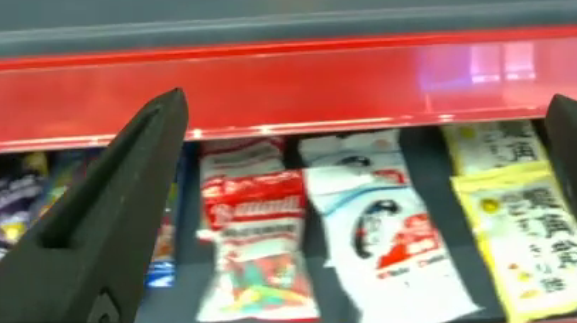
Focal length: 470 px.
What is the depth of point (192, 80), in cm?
19.0
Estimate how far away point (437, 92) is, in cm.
19.7
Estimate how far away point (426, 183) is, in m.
0.589
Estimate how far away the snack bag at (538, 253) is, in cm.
53.1
